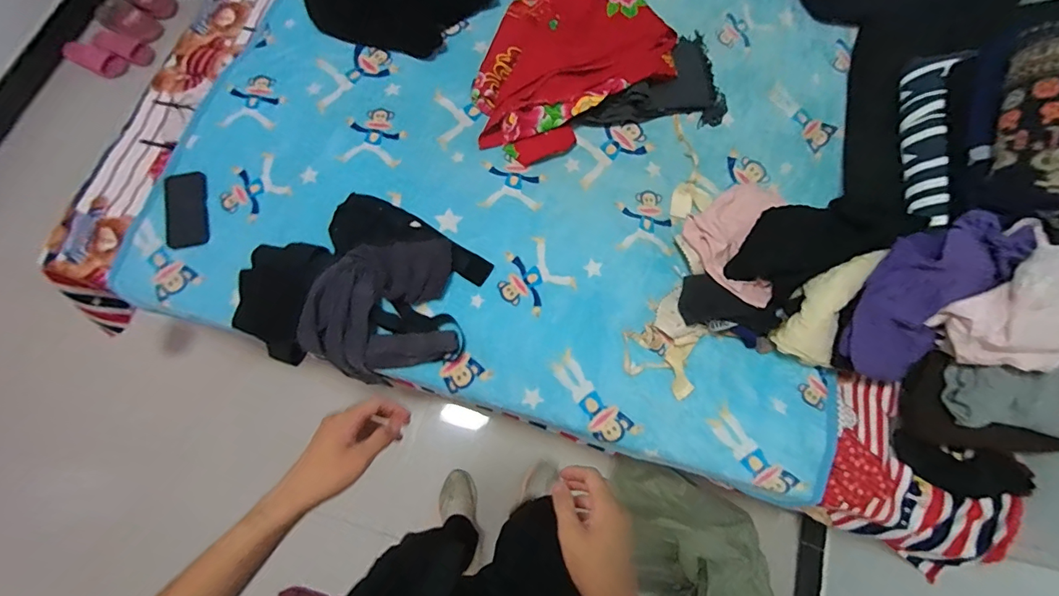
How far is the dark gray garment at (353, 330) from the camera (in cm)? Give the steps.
Edge pixels: (296, 337), (458, 337)
True span across the line of sight: about 31.2 cm
Span in pixels = 458 - 296 = 162 px
Focal length: about 450 px
Depth = focal length * true span / span in pixels = 450 * 31.2 / 162 = 86.7 cm
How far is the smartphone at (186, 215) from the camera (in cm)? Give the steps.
Edge pixels: (183, 173), (188, 248)
True span across the line of sight: about 15.8 cm
Span in pixels = sqrt((188 - 183)^2 + (248 - 173)^2) = 75 px
Depth = focal length * true span / span in pixels = 450 * 15.8 / 75 = 94.8 cm
